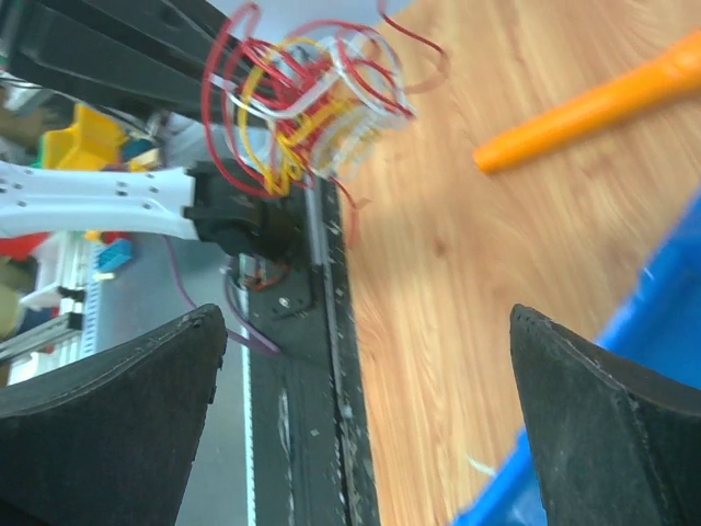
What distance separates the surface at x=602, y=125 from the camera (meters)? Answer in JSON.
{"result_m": 0.403}
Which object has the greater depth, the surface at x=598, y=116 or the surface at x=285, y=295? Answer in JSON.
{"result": "surface at x=285, y=295"}
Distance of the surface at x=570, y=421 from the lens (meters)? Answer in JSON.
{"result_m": 0.096}
